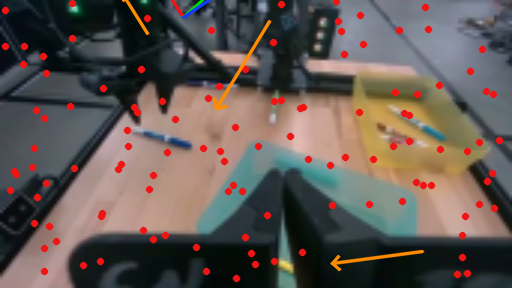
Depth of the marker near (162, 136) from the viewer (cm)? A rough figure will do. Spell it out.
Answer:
fifty-two centimetres
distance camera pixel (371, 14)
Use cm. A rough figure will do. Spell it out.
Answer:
three hundred eighty-four centimetres
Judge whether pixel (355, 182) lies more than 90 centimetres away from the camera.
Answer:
no
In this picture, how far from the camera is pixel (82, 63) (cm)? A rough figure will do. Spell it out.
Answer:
seventy-one centimetres
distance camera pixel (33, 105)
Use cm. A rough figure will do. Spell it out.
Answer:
one hundred ninety-three centimetres
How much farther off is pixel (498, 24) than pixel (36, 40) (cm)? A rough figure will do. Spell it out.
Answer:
two hundred ninety-six centimetres
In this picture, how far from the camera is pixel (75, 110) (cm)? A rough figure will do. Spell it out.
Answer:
one hundred eighty-eight centimetres
